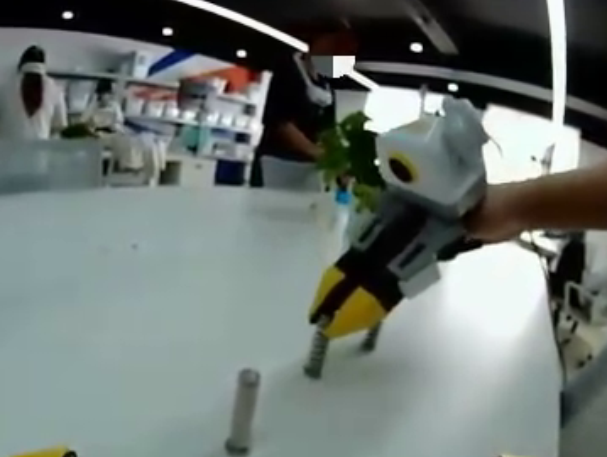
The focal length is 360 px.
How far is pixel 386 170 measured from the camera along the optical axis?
27.1 centimetres

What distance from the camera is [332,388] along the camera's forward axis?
26.6 centimetres

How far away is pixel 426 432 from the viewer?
0.742 feet

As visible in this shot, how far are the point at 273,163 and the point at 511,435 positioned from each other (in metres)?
1.446

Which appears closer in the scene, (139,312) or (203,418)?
(203,418)

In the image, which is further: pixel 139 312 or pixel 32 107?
pixel 32 107

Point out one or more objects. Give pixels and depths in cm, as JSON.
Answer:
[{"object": "green plant", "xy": [349, 153], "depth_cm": 95.3}]

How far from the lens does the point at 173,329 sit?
1.007ft

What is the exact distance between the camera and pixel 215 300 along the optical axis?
38.7 cm

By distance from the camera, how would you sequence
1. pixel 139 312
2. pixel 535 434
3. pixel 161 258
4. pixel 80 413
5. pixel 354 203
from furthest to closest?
1. pixel 354 203
2. pixel 161 258
3. pixel 139 312
4. pixel 535 434
5. pixel 80 413

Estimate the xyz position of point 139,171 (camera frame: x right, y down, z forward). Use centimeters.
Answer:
(-129.9, -49.7, 264.6)

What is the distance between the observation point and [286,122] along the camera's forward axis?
1.489 m

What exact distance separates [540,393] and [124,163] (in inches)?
114.16

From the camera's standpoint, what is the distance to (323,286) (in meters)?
0.282

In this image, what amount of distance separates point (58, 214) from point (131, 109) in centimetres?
455.5

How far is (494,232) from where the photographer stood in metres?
0.272

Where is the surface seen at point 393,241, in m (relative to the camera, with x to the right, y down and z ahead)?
(0.073, 0.009, 0.284)

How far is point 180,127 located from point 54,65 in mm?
2133
